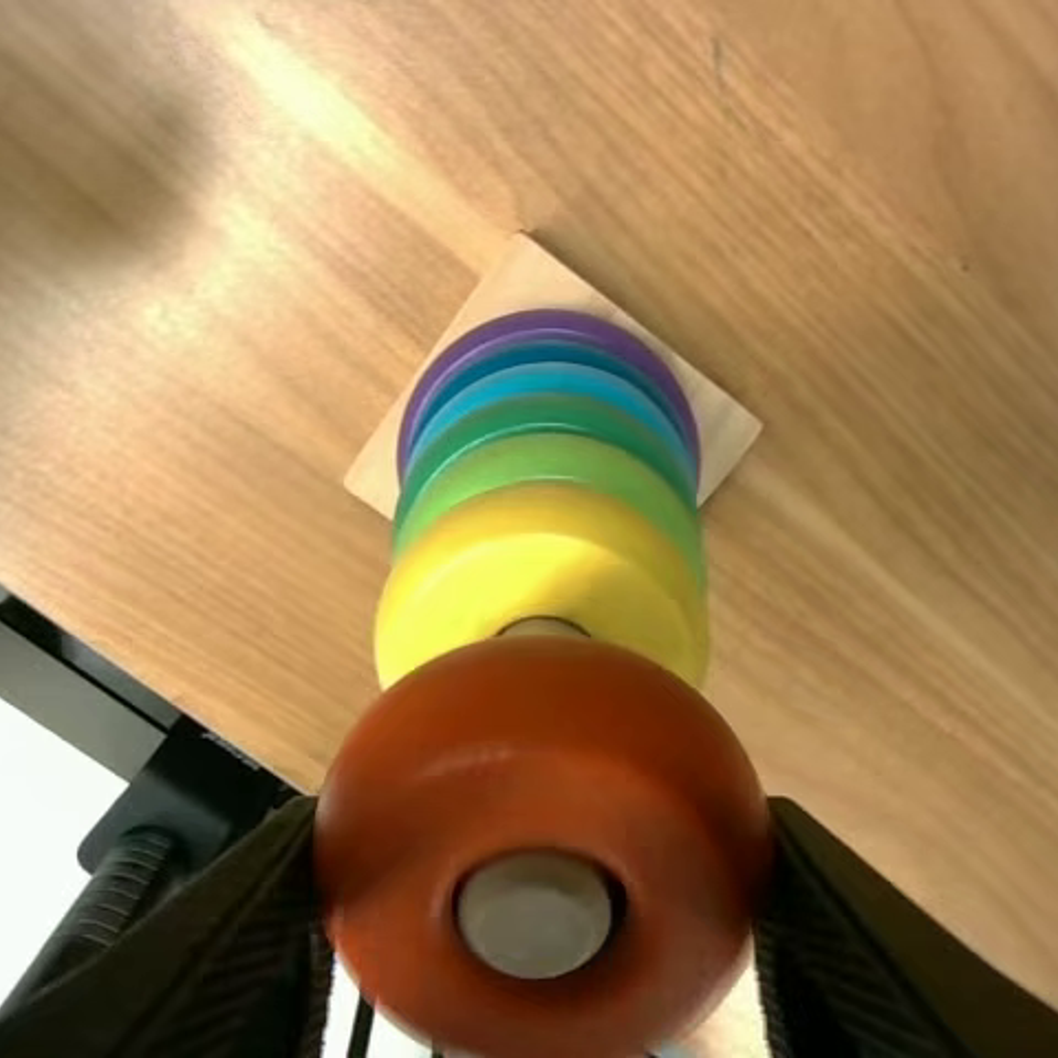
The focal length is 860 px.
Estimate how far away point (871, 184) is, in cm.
22.6
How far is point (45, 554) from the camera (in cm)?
26.8
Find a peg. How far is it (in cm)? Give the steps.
Location: (536, 915)
Endpoints: (457, 915), (611, 915)
Apparent size = 611 - 457 = 154 px
True size ≈ 1.3 cm
Depth = focal length · true size / apparent size = 860 · 1.3 / 154 = 7.3 cm
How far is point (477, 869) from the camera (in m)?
0.075
